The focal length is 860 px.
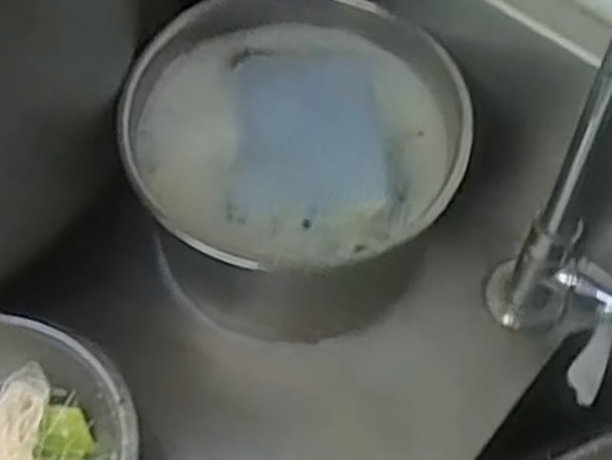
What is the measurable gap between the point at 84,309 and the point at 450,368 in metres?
0.207

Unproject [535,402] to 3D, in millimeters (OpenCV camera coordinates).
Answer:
(128, 96, 474)

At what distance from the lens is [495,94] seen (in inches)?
19.07

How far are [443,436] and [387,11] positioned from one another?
23.3 centimetres

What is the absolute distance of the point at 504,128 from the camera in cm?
49.4

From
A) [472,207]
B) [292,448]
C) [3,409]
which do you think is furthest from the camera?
[472,207]

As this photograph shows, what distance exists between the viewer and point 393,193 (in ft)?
1.443

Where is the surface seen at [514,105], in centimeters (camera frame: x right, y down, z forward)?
(11.9, -7.1, 48.9)

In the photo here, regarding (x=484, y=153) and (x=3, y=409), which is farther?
(x=484, y=153)

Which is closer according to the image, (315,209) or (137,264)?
(315,209)

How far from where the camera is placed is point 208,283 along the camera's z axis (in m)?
0.486

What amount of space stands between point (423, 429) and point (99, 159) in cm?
22.3

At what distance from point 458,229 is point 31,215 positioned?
0.798 ft

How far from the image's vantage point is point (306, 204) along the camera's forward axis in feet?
1.417

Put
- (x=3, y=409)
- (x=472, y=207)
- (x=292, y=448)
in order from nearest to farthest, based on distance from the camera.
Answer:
(x=3, y=409), (x=292, y=448), (x=472, y=207)

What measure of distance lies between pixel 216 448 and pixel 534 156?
0.245 metres

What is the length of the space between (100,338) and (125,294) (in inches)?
1.10

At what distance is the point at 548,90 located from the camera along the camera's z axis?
48.5cm

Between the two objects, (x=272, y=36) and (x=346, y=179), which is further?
(x=272, y=36)

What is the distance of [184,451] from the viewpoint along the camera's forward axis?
0.463 m

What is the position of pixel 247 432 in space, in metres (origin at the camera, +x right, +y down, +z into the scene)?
(-0.032, 0.109, 0.465)

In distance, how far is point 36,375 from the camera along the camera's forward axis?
1.397 feet

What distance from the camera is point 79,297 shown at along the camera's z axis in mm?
475
